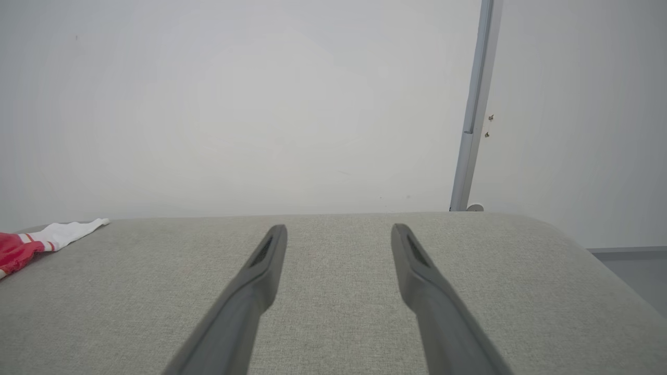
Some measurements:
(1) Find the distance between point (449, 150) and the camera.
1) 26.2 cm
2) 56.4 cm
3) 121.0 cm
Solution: 2
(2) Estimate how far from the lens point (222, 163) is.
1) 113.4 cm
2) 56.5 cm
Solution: 2
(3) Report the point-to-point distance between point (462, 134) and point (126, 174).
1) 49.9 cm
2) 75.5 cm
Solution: 2
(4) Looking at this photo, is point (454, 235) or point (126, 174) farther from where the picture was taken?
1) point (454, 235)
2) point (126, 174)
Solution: 2
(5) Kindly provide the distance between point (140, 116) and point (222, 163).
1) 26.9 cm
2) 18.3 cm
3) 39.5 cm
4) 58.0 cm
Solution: 2
